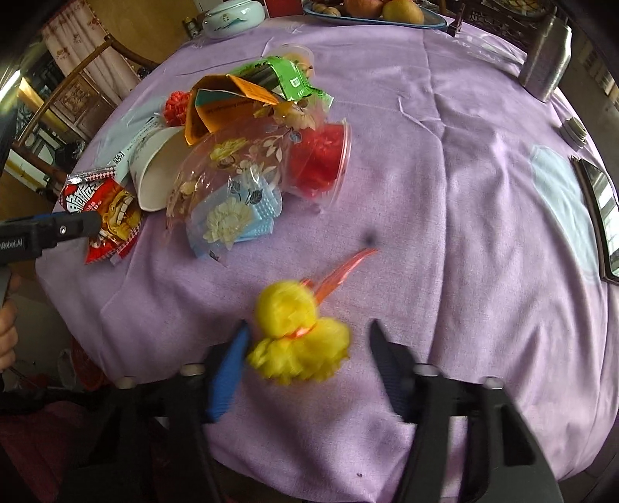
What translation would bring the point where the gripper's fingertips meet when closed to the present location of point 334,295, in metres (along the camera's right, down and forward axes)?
(0.013, -0.018, 0.008)

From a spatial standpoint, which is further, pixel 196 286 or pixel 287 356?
pixel 196 286

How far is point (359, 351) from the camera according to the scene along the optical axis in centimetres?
12.6

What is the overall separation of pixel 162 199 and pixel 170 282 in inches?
2.73

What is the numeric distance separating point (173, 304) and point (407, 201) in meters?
0.18

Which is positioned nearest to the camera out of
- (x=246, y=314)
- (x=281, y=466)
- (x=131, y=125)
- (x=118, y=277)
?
(x=281, y=466)

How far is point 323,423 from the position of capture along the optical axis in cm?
10.2

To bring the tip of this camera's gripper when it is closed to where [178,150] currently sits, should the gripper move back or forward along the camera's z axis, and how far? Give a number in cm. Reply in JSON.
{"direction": "forward", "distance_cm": 2.1}

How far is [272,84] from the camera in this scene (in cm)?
11.4

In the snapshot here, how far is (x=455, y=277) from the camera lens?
0.423ft

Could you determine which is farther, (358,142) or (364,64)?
(364,64)

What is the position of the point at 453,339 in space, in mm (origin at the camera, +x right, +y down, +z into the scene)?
(85, 45, 119)

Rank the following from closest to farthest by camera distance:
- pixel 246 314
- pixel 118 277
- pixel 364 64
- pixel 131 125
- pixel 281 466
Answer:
1. pixel 281 466
2. pixel 246 314
3. pixel 118 277
4. pixel 364 64
5. pixel 131 125

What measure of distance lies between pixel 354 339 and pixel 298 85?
0.17m

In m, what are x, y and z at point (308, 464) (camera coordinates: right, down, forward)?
(-0.001, 0.105, 0.092)

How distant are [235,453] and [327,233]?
0.15 meters

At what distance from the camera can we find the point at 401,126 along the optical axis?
0.555 ft

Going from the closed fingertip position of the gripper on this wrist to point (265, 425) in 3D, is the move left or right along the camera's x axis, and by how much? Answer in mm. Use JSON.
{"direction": "left", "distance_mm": 26}

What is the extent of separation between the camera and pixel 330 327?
0.11 meters

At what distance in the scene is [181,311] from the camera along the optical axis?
0.472ft

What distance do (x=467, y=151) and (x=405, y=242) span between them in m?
0.11

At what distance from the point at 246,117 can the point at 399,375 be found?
143mm

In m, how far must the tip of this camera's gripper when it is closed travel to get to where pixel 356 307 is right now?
0.03

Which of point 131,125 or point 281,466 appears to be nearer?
point 281,466

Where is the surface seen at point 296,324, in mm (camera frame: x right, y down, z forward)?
(-6, 26, 100)

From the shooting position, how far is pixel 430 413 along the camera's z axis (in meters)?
0.05

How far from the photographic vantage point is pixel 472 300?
0.12 meters
